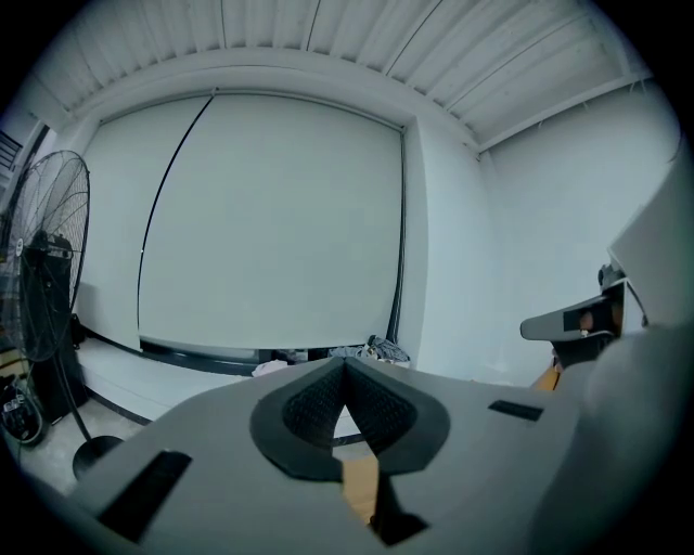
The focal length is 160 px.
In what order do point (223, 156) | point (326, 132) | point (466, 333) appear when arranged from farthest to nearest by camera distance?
point (466, 333), point (326, 132), point (223, 156)

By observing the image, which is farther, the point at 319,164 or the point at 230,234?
the point at 319,164

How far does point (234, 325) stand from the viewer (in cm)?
69.9

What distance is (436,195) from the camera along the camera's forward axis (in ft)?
2.96

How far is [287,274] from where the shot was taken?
31.60 inches

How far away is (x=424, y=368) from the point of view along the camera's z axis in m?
0.85

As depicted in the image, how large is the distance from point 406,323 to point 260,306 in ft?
2.80

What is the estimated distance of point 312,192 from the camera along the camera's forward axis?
84.6 cm

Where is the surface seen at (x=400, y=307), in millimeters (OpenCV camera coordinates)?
(377, 179, 1051)

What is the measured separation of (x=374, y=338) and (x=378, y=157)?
1.26 metres

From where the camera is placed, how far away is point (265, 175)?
0.75 meters

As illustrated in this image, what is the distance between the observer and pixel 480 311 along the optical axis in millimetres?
1032

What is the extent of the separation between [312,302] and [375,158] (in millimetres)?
1075

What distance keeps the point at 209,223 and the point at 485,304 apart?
1.89 meters

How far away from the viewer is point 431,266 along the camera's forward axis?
0.86 metres

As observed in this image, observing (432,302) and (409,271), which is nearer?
(432,302)

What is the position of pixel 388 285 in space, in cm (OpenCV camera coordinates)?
(28.8, 3.3, 103.6)

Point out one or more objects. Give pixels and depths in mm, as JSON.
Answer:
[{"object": "blind", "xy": [272, 216], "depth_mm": 771}]
